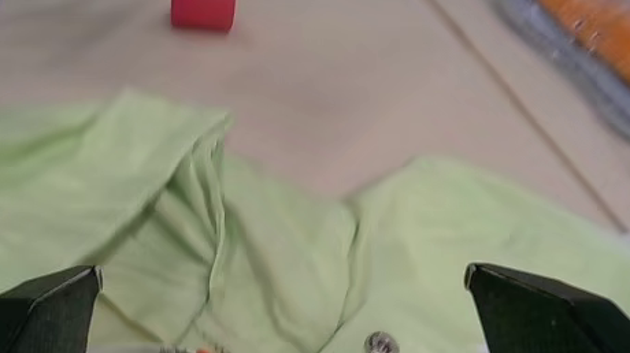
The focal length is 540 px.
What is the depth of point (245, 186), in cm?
25.0
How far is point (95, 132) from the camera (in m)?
0.261
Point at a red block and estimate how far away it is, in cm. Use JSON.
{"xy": [199, 6], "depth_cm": 40.6}
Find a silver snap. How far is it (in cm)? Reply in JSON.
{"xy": [381, 349], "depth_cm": 21.2}
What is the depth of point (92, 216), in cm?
22.3
